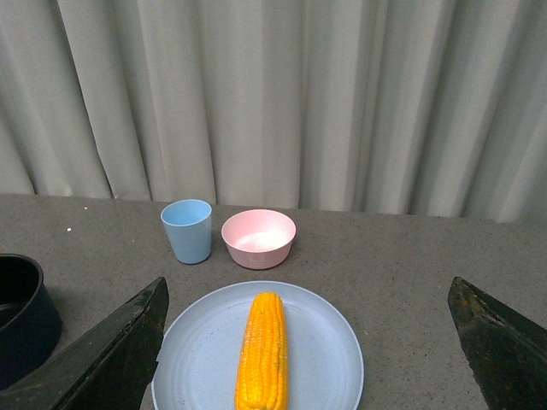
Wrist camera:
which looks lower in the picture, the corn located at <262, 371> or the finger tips the corn located at <262, 371>
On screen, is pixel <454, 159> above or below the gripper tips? above
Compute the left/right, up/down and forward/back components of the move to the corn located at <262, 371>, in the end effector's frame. left: 1.9 centimeters, down: 23.1 centimeters and forward: 12.9 centimeters
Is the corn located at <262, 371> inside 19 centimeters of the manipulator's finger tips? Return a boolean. false
